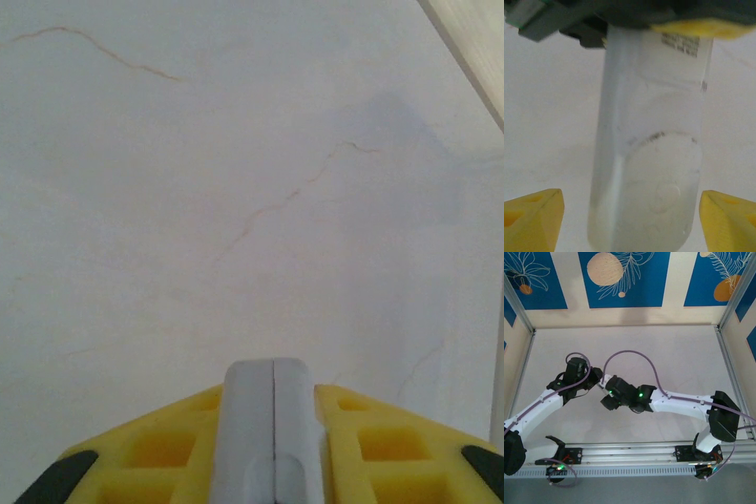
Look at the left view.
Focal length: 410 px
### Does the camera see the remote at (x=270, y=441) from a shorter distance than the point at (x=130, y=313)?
yes

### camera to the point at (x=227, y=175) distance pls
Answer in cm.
28.3 cm

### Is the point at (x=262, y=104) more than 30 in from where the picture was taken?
no

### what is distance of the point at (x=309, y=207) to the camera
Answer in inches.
13.4 in

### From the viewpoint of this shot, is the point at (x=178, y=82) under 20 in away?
yes

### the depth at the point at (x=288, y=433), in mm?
63 mm

